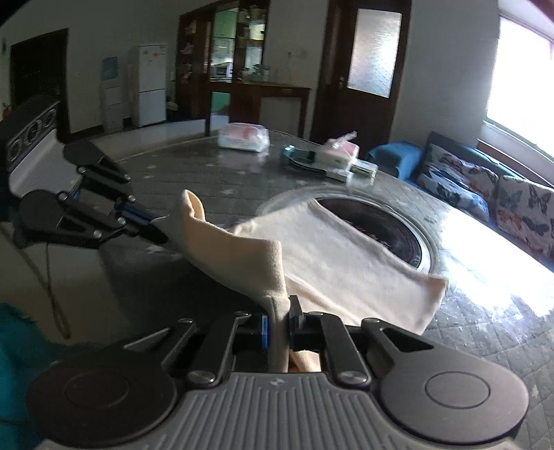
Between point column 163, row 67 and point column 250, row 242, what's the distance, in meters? About 4.319 meters apart.
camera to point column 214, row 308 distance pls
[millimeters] The depth is 265 millimeters.
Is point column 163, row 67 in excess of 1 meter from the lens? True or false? True
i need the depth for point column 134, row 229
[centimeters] Around 21.3 centimeters.
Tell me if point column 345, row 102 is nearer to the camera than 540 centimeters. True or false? True
